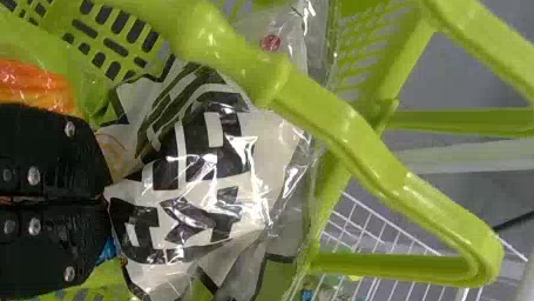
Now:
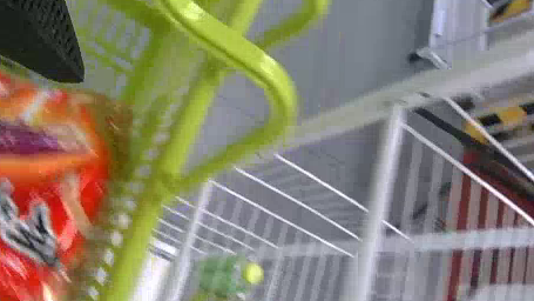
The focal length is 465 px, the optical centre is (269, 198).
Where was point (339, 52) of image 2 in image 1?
hidden
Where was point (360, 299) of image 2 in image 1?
out of view
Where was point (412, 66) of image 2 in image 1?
out of view
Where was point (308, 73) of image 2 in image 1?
[437, 43]
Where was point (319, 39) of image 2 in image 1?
hidden
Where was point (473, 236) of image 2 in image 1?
out of view
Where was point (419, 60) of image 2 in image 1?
out of view
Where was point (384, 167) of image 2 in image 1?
out of view
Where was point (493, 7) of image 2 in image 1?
out of view
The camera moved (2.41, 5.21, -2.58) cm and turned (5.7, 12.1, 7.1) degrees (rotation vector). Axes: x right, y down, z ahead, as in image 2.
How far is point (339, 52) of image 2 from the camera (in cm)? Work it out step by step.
Match in image 1: hidden, so can't triangulate
Estimated depth ≈ 177.8 cm
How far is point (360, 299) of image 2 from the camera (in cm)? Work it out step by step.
Match in image 1: out of view, so can't triangulate
Estimated depth ≈ 27.1 cm
